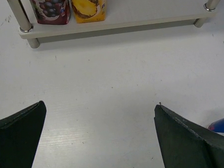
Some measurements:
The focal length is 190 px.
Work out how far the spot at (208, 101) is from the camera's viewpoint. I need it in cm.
~46.4cm.
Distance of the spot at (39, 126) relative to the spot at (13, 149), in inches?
~1.5in.
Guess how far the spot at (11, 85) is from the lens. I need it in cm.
~44.3cm.
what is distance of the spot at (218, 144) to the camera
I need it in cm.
~7.4cm.
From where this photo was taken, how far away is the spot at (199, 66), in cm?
~50.3cm.
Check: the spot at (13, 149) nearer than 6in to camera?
Yes.
